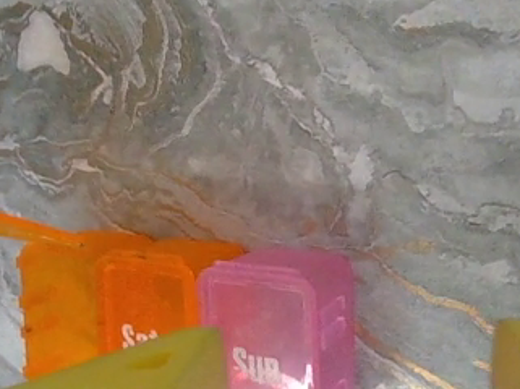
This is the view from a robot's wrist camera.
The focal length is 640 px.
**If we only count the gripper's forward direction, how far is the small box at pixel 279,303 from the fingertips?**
The small box at pixel 279,303 lies ahead of the gripper tips, along the gripper axis, by 0.028 m.

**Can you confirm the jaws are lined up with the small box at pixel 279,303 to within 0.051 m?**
yes

